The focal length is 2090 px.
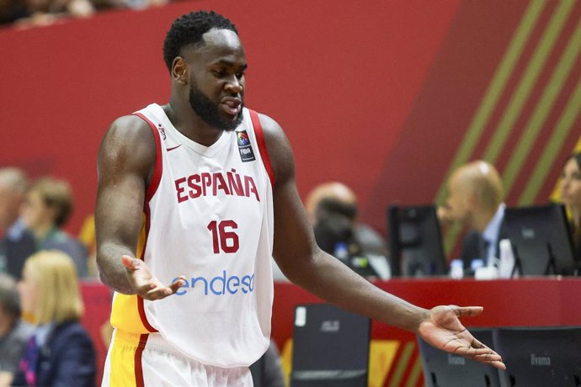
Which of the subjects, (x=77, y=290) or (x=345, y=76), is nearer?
(x=77, y=290)

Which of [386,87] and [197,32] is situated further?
[386,87]

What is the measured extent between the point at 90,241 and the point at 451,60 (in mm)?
5881

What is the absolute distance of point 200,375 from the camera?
273 inches

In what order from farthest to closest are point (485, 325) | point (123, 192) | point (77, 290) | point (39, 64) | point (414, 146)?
point (39, 64) > point (414, 146) > point (77, 290) > point (485, 325) > point (123, 192)

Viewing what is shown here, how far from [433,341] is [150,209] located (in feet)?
3.36

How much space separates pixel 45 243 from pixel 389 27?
3495mm

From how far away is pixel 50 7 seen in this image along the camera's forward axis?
2320 centimetres

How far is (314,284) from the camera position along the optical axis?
7.55 meters

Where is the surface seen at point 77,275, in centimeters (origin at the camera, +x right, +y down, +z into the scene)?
(-174, 67, 1716)

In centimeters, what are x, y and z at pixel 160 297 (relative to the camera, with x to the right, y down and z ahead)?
(-35, 28, 556)

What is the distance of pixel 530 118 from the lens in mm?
16109

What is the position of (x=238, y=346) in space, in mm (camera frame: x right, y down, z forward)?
(-175, 517, 7086)

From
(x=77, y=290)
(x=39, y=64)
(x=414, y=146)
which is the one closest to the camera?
(x=77, y=290)

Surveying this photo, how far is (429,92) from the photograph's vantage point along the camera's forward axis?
1706cm

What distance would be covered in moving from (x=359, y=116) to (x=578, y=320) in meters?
8.30

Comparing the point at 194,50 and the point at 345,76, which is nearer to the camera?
the point at 194,50

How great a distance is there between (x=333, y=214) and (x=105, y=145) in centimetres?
873

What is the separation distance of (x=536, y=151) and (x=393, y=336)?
14.8 ft

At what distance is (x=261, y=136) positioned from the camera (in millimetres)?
7484

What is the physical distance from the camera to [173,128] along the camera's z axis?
723 centimetres

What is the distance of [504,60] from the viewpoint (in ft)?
53.5

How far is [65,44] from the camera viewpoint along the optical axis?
72.1 ft
